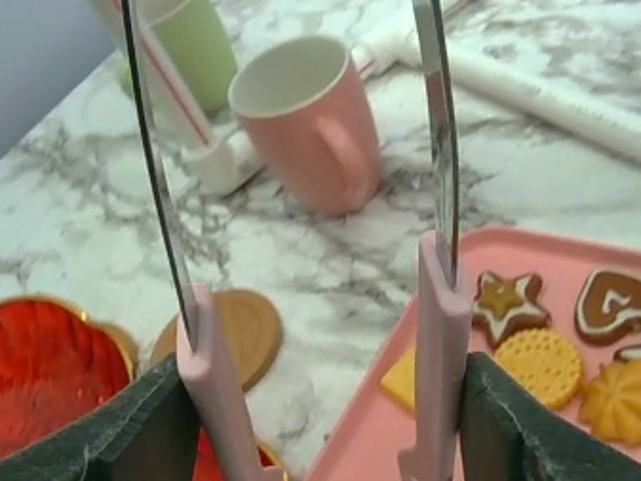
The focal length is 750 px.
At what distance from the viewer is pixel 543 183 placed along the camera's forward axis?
47.5 centimetres

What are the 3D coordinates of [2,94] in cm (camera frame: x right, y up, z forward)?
(-33.4, 15.4, 81.0)

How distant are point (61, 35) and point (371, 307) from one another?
56.7 cm

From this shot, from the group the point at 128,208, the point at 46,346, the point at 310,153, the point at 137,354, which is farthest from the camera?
the point at 128,208

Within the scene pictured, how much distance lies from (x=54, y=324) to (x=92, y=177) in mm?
368

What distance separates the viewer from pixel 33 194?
70.3cm

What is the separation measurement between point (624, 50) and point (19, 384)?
17.80 inches

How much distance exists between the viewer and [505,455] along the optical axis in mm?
96

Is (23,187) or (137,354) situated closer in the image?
(137,354)

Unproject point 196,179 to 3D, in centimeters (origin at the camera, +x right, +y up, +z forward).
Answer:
(-10.0, 4.9, 62.1)

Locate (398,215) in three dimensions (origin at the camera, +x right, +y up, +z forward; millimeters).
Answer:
(53, 16, 504)

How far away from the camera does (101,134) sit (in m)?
0.734

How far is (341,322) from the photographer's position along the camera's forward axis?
460 millimetres

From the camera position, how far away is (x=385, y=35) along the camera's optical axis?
605 mm

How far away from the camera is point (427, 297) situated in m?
0.125

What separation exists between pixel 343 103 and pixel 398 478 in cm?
22.3

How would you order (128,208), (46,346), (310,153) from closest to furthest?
(46,346)
(310,153)
(128,208)

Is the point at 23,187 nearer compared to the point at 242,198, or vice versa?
the point at 242,198

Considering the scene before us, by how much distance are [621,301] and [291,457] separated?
196mm

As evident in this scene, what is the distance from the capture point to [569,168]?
475 mm

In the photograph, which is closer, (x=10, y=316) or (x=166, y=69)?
(x=10, y=316)

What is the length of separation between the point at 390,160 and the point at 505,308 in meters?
0.181

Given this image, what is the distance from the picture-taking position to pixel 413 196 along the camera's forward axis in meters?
0.512
